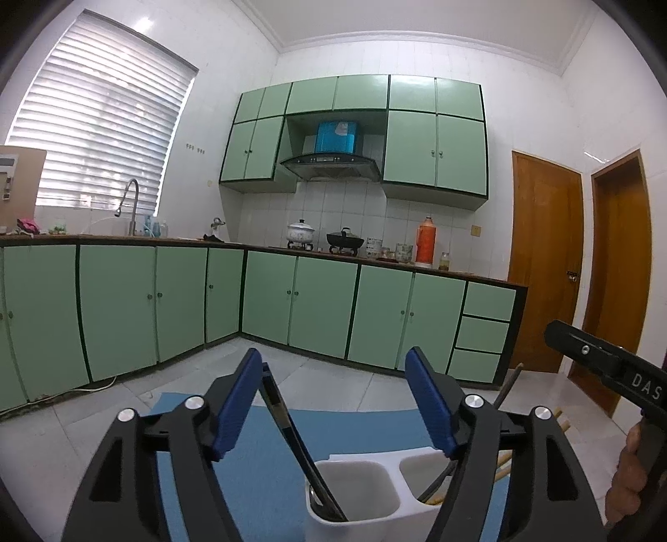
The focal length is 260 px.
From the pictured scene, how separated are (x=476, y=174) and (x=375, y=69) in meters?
1.677

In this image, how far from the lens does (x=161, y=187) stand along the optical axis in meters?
1.535

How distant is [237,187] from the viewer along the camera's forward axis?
2275mm

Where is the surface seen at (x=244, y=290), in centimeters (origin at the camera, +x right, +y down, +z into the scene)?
(-72.9, 5.3, 199.8)

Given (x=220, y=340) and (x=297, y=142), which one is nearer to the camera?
(x=220, y=340)

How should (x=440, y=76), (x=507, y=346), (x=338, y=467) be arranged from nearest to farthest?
(x=338, y=467)
(x=507, y=346)
(x=440, y=76)

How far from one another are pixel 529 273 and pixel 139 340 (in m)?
2.903

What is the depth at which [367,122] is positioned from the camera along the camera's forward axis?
6.110ft

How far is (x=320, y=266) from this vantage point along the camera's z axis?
5.836ft

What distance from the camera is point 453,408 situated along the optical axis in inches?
2.93

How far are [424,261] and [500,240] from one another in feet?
2.936

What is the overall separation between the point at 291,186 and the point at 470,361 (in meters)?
2.108

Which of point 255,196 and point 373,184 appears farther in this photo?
point 255,196

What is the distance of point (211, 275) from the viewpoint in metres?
1.628

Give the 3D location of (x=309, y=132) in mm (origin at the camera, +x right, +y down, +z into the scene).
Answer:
(-237, -1489, 2196)

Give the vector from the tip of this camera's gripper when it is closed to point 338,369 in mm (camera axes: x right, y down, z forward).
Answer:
(36, 565, 1610)

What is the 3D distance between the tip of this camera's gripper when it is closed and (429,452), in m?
0.172

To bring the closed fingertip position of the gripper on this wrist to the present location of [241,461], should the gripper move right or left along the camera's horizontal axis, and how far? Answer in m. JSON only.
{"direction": "left", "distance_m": 0.126}

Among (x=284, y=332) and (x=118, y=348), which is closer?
(x=118, y=348)

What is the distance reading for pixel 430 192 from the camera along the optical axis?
5.530 ft

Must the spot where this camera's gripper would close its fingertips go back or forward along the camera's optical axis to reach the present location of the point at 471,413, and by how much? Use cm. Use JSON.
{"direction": "back", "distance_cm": 6.3}

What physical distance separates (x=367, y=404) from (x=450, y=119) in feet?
6.664

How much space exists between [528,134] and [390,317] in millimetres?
2254

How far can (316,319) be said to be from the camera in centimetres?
182.5

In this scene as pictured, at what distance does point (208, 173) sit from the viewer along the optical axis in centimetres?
197.5

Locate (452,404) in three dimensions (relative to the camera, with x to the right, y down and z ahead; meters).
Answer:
(0.042, 0.043, 0.076)

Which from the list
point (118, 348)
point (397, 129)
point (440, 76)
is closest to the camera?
point (118, 348)
